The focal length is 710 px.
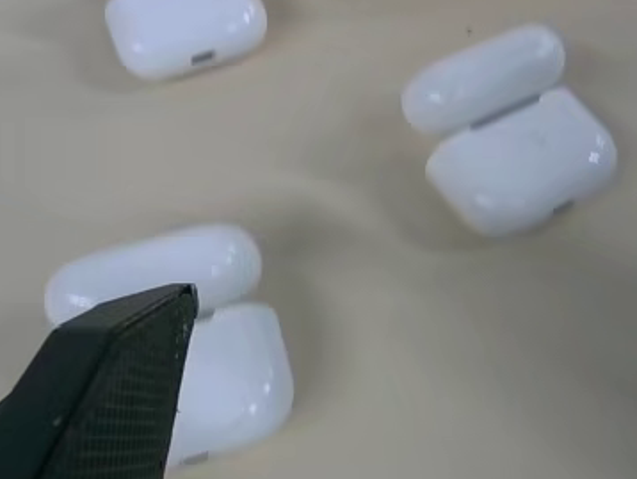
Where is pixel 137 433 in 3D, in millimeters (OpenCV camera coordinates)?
(-20, 22, 79)

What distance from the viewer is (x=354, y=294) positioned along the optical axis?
19.2cm

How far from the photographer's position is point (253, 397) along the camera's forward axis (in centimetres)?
15.8

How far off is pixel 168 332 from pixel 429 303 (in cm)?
10.7

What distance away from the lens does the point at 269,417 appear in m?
0.156

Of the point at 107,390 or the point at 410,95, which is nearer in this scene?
the point at 107,390

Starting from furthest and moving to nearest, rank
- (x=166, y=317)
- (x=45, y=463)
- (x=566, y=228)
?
(x=566, y=228)
(x=166, y=317)
(x=45, y=463)

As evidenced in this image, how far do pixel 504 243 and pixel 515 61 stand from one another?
2.15 inches

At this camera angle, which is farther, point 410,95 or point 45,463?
point 410,95

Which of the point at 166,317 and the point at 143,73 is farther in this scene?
the point at 143,73

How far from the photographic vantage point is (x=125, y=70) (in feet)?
0.854

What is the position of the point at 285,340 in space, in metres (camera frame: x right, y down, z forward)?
(-0.009, 0.027, 0.187)

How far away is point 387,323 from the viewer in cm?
18.6

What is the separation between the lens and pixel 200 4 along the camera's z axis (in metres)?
0.240

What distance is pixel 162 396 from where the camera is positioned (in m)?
0.088

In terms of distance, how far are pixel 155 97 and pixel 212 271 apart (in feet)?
0.319

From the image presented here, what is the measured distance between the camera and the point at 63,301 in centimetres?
18.2

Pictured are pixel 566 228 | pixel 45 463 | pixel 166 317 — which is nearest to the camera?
pixel 45 463

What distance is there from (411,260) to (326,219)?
2.9 centimetres

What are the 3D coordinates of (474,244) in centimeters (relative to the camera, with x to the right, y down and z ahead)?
(4.4, 0.2, 19.7)

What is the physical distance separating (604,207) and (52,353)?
16.7cm

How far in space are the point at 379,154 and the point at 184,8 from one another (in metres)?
0.083

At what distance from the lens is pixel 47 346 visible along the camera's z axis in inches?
2.96
